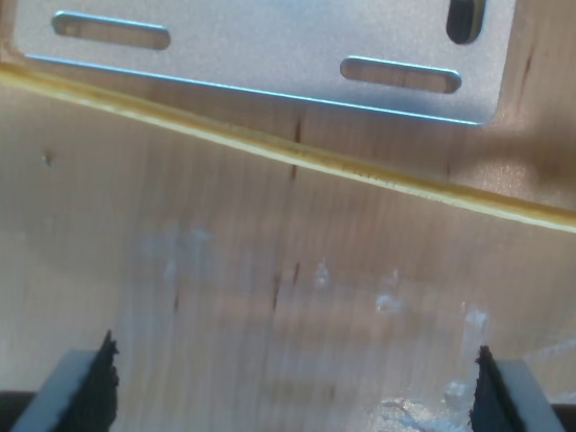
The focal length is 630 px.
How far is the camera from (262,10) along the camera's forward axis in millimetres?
160

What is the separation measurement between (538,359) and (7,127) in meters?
0.155

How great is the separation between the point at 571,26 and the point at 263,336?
0.114 m

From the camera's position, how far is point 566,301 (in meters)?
0.170

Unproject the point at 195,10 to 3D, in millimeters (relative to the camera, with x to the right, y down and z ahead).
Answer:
(-23, -52, 160)

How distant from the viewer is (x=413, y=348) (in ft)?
0.570

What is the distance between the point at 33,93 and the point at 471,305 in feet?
0.421

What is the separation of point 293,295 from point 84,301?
5.7 cm

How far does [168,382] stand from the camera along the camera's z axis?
178 millimetres

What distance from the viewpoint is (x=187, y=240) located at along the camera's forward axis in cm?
17.2

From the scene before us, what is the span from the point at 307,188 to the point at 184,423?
7.4cm

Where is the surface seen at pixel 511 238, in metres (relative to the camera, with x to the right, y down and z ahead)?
(0.059, 0.006, 0.169)

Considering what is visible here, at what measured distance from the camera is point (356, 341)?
0.572 ft

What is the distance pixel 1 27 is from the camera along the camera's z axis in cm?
16.2

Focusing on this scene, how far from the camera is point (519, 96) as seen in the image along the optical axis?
6.47 inches

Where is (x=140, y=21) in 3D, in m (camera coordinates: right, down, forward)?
(-0.037, -0.049, 0.160)

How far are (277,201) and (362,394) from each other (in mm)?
58

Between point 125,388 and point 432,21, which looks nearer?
point 432,21

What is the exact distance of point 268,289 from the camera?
6.82 inches
